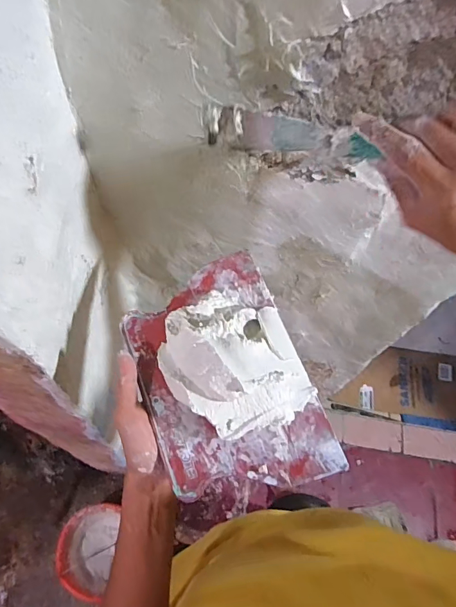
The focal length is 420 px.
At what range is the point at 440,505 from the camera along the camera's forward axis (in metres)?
1.425

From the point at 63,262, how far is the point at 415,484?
1.460 m

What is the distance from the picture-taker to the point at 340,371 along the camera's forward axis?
89.7 cm

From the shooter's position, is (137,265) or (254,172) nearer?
(254,172)

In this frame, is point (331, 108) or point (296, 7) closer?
point (296, 7)

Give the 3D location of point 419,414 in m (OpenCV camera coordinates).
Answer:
(0.716, 0.434, 1.690)

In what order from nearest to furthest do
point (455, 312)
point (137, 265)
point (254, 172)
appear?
point (254, 172) < point (137, 265) < point (455, 312)

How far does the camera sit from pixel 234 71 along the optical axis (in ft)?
1.166

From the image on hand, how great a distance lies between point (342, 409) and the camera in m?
1.659

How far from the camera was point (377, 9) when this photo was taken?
31.3 centimetres

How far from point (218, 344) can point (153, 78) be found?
0.230 m

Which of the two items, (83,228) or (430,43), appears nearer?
(430,43)

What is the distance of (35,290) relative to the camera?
33.1 centimetres

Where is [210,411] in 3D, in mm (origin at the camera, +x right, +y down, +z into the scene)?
(-16, 91, 345)

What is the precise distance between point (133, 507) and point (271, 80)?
0.382 m

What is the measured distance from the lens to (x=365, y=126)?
324 millimetres

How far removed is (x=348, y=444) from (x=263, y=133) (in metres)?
1.340

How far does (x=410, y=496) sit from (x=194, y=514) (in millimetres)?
712

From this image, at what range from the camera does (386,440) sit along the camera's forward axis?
150.9cm

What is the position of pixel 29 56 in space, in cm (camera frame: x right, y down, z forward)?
(-14.2, -17.5, 29.8)

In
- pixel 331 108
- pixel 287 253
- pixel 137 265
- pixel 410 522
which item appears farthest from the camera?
pixel 410 522

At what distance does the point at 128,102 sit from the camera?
38.2cm

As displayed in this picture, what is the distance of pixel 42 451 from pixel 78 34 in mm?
1349
